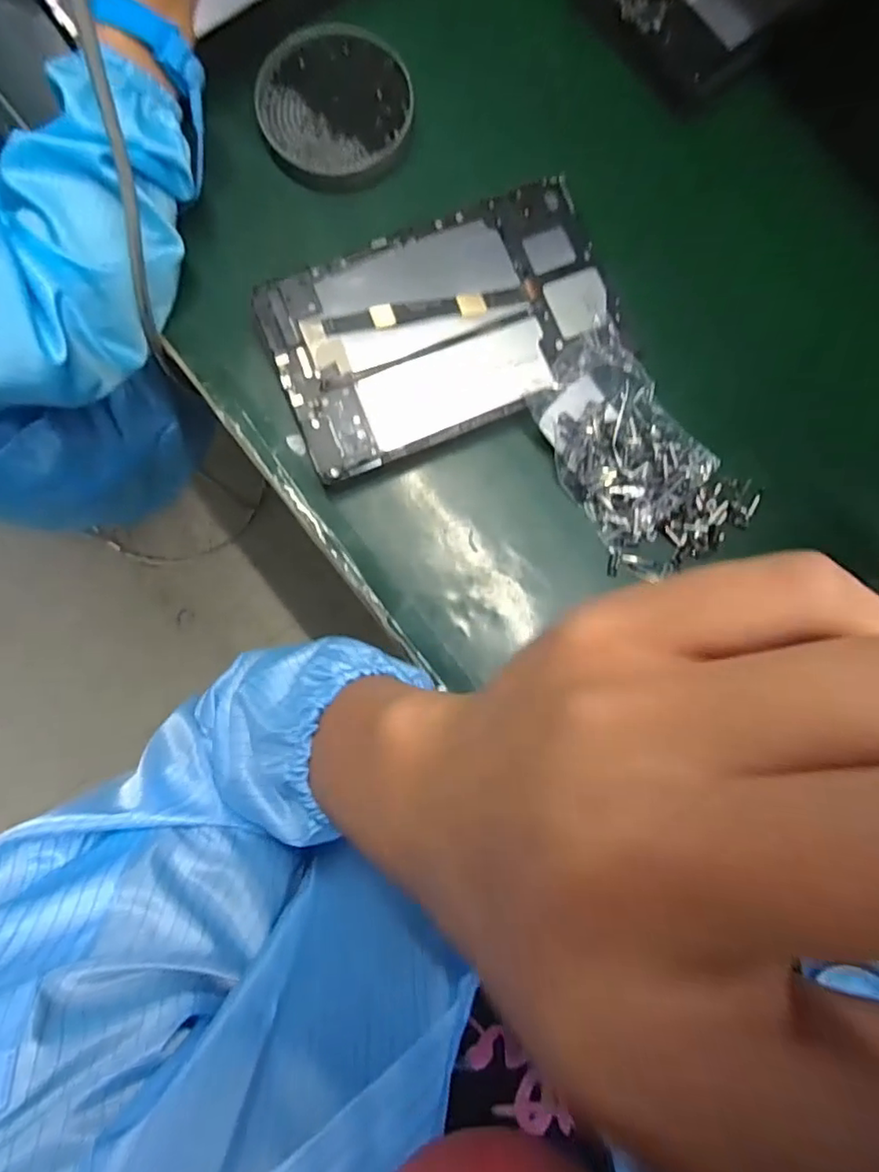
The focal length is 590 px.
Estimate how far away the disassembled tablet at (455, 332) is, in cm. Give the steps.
Edges: (284, 391), (600, 270)
Actual size ≈ 24.1 cm
Size in the image = √((600 − 284)² + (391 − 270)²) = 338 px
Distance from the camera = focal length × actual size ÷ size in the image = 590 × 24.1 ÷ 338 = 42.1 cm
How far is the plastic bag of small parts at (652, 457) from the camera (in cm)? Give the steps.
Edges: (551, 365), (714, 553)
Actual size ≈ 17.5 cm
Size in the image = √((714 − 551)² + (553 − 365)²) = 249 px
Distance from the camera = focal length × actual size ÷ size in the image = 590 × 17.5 ÷ 249 = 41.5 cm
